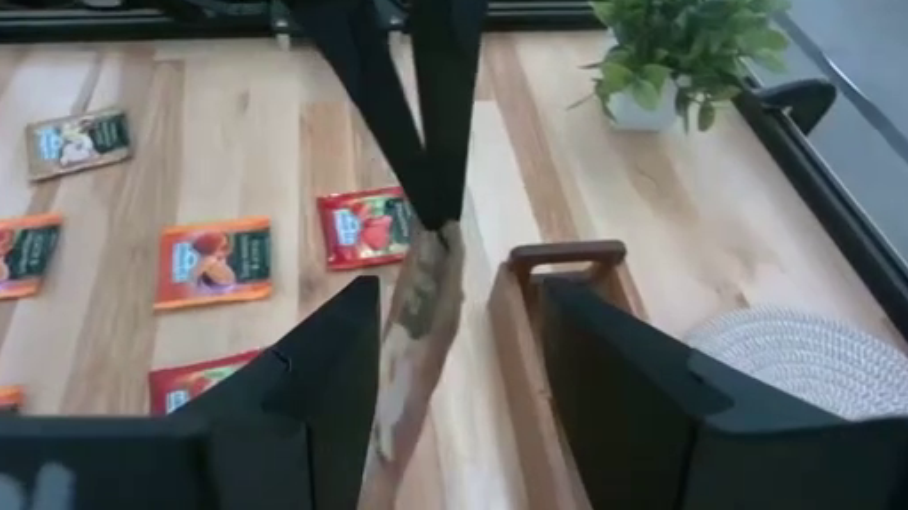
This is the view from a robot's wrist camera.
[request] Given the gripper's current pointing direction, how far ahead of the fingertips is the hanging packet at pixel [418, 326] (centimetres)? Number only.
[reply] 1.4
